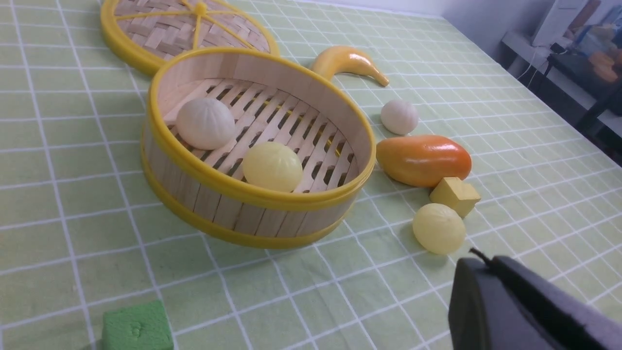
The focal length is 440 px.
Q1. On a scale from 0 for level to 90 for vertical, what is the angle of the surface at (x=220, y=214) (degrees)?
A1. Approximately 87 deg.

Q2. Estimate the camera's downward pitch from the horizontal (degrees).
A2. Approximately 38 deg.

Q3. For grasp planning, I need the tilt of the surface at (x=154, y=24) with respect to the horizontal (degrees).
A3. Approximately 13 deg.

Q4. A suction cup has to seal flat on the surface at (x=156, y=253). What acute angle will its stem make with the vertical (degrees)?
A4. Approximately 0 deg.

